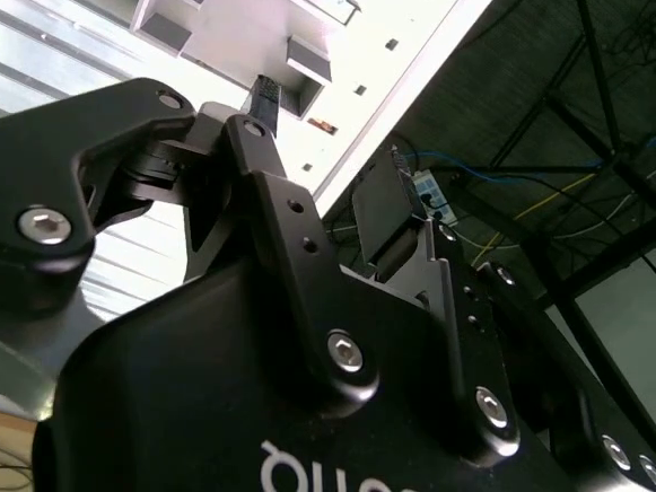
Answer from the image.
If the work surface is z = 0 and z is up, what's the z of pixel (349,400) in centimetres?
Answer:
29.0
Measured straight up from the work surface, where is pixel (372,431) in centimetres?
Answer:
29.1
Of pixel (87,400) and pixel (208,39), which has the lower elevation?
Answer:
pixel (208,39)
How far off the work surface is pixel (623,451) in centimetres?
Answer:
28.7
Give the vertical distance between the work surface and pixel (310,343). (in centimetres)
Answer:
28.3
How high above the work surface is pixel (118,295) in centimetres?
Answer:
0.0
